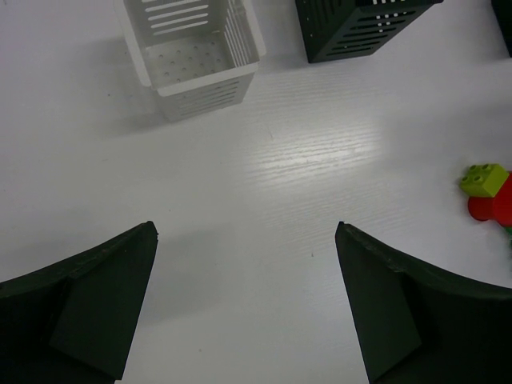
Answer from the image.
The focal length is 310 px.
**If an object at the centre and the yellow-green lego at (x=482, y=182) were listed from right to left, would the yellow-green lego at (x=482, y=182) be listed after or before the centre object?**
Before

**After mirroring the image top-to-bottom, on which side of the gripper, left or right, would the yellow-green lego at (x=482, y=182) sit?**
Right

